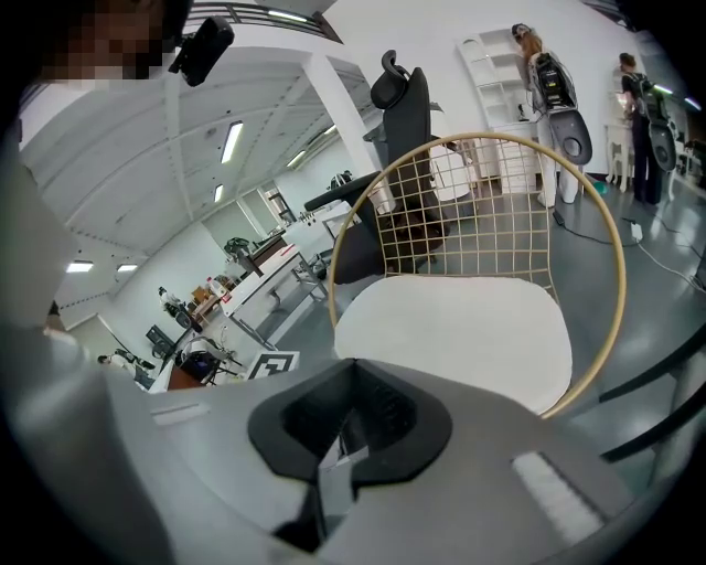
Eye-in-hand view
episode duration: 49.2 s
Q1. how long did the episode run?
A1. 49.2 s

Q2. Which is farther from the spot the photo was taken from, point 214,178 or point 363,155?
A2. Point 214,178.

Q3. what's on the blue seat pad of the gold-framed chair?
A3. The seat pad is white, not blue, and there's nothing on it.

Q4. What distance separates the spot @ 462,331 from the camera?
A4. 0.23 m.

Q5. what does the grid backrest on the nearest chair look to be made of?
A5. Gold-coloured metal wire

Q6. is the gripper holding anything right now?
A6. Nothing that I can see

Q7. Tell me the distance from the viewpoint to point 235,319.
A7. 0.91 m.

